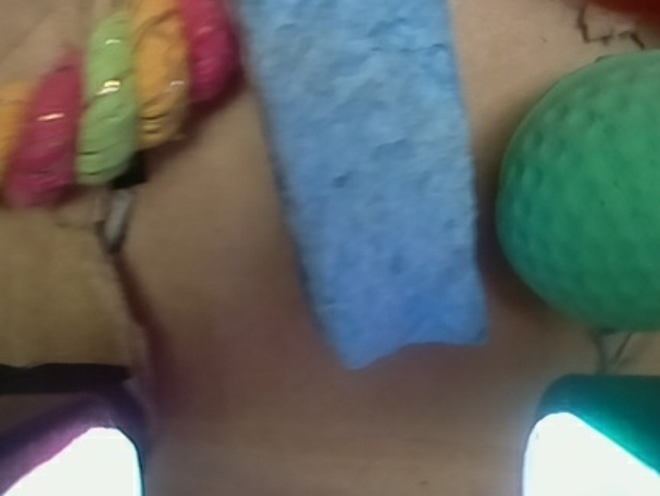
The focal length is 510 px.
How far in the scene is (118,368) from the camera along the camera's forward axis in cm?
10.1

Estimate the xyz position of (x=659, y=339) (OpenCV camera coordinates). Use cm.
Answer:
(6.8, 1.9, 10.4)

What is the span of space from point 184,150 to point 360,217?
0.126 ft

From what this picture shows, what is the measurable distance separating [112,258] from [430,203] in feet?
0.20

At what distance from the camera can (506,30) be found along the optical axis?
8.8 centimetres

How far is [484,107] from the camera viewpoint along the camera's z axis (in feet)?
0.30

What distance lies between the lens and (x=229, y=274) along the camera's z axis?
9.8 centimetres

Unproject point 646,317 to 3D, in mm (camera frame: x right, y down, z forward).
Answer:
(47, 10, 75)

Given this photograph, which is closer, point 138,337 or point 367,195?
point 367,195

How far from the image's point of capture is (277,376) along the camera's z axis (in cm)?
10.4

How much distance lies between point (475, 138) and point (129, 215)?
0.215ft

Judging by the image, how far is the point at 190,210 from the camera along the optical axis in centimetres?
9.5

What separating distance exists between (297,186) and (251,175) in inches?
1.01

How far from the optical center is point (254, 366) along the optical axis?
0.10 m

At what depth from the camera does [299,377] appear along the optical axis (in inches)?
4.10

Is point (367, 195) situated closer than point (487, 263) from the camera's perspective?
Yes

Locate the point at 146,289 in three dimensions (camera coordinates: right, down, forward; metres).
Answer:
(-0.036, 0.008, 0.098)

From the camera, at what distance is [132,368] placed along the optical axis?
100 millimetres

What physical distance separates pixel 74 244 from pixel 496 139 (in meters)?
0.08

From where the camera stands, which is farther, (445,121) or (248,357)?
(248,357)
